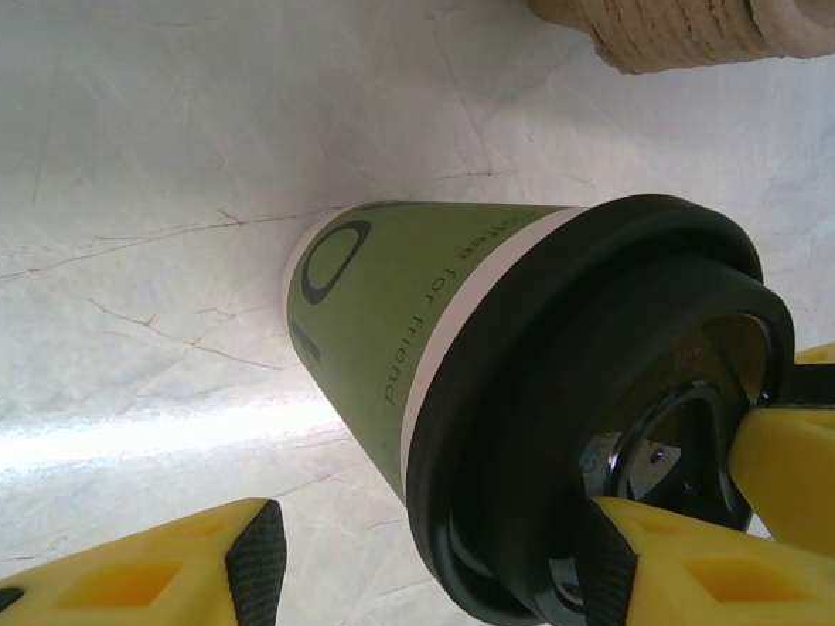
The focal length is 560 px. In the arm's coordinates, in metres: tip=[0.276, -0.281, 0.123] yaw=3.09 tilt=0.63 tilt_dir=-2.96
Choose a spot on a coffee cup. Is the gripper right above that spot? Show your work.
Coffee cup: at (391, 316)
Spot straight below the gripper: (428, 526)
Gap right in the picture ~ 0.010 m, after correcting for the viewing angle (in raw pixels, the point is left of the landing spot)
Gap up in the picture ~ 0.028 m
Picture right, in the arm's axes = (cos(yaw), sin(yaw)) = (cos(3.09), sin(3.09)) = (-0.999, 0.052)
Picture up, in the arm's axes = (-sin(yaw), cos(yaw)) = (-0.052, -0.999)
Move = gap right * picture right + gap up * picture up = 0.010 * (-0.999, 0.052) + 0.028 * (-0.052, -0.999) = (-0.011, -0.027) m
New position = tip + move = (0.276, -0.281) + (-0.011, -0.027) = (0.265, -0.308) m
Length of the move = sqrt((-0.011)**2 + (-0.027)**2) = 0.029 m
Lined up (within 0.02 m)? 0.029 >= 0.02, so no
